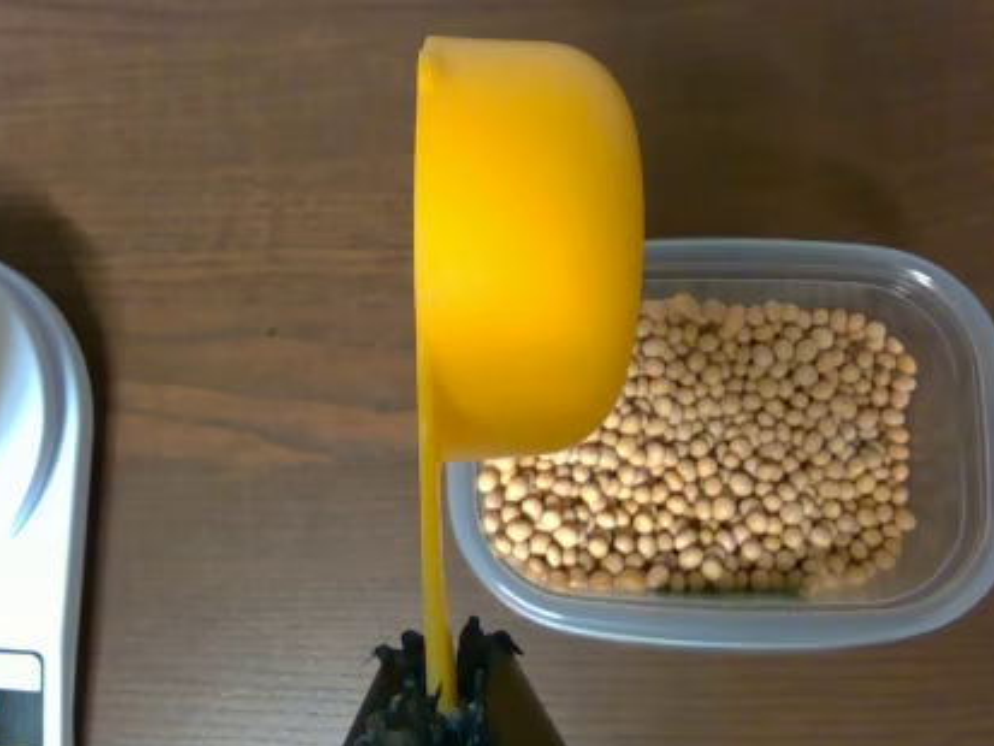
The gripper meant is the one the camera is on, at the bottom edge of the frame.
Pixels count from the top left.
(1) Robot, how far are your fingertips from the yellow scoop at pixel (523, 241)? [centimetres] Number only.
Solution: 6.1
